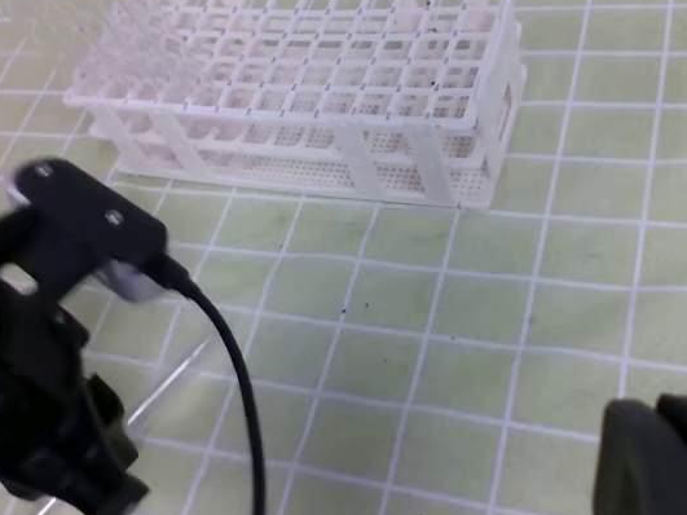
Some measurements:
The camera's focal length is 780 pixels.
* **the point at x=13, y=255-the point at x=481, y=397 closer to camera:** the point at x=13, y=255
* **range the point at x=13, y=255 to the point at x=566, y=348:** 25 cm
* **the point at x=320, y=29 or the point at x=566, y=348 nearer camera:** the point at x=566, y=348
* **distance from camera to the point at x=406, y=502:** 35 cm
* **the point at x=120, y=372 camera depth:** 43 cm
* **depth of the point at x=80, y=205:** 31 cm
